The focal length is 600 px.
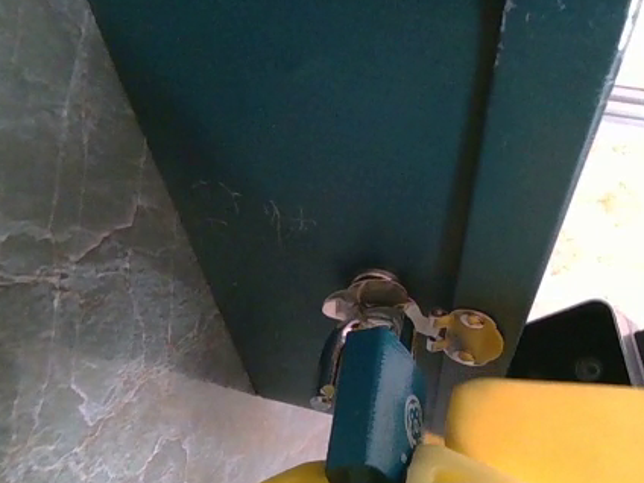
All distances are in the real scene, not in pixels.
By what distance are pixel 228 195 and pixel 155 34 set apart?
0.112 ft

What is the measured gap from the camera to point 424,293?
0.120 meters

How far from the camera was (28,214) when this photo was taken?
0.088 meters

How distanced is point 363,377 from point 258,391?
0.114 meters

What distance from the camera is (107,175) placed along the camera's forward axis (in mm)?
103

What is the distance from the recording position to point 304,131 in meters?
0.096

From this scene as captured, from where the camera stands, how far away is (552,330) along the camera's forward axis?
185 millimetres

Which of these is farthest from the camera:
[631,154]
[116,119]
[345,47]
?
[631,154]

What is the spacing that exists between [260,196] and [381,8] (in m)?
0.047

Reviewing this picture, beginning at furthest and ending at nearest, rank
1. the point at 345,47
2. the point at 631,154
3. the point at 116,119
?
the point at 631,154
the point at 116,119
the point at 345,47

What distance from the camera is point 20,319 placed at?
90mm

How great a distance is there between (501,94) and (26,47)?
0.063 m

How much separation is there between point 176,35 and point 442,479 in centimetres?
7.3

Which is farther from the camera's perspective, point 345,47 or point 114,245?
point 114,245

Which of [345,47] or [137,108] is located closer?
[345,47]

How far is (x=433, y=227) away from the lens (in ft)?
0.340

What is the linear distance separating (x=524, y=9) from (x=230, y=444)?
0.509ft

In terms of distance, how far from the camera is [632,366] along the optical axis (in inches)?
6.58

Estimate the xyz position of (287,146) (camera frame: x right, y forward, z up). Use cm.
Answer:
(-0.5, 10.0, 1.6)

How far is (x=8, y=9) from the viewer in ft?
0.257

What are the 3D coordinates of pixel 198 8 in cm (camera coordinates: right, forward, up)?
(-1.7, 8.5, 3.2)

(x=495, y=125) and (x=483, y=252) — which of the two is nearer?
(x=495, y=125)

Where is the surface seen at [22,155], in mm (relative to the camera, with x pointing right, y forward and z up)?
(-41, 85, 12)
